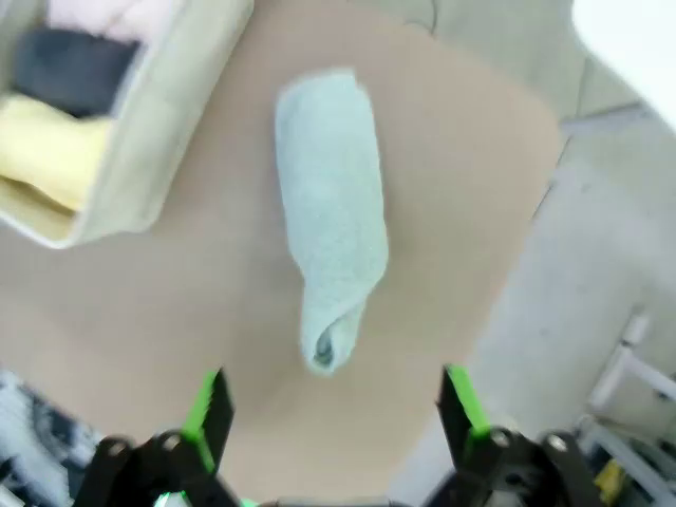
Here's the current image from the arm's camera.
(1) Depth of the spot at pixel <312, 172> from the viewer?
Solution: 25.6 centimetres
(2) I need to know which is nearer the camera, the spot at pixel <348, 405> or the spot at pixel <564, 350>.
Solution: The spot at pixel <348, 405>
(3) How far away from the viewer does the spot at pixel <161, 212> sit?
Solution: 36.6 centimetres
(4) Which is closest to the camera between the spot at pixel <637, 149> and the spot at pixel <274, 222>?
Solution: The spot at pixel <274, 222>
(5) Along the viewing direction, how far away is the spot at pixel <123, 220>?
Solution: 29.3 centimetres
